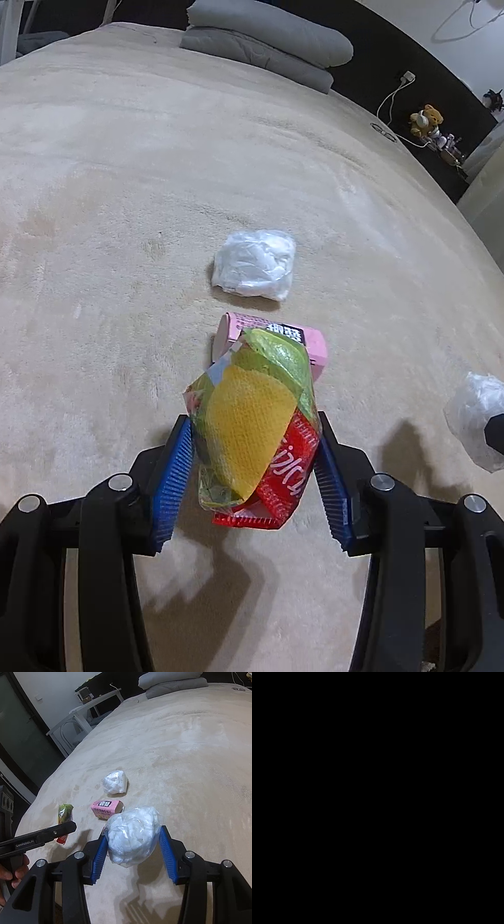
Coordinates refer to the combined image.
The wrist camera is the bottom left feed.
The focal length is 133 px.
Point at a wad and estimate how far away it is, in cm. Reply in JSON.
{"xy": [115, 781], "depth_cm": 27.4}
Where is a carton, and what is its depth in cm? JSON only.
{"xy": [105, 810], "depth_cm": 24.1}
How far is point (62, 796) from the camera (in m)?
0.40
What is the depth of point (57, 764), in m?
1.43
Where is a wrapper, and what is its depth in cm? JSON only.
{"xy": [64, 814], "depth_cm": 19.9}
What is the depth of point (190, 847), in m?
0.16
